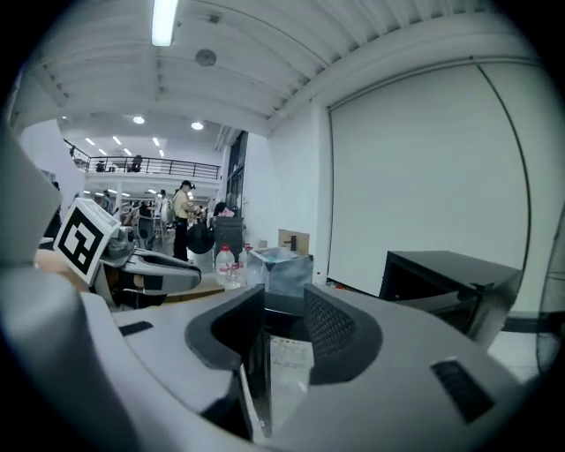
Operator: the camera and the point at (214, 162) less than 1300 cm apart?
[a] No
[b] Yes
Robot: [b]
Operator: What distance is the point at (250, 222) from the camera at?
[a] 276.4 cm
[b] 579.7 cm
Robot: [a]
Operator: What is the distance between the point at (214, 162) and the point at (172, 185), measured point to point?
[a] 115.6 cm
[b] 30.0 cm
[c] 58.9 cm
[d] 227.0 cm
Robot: [d]
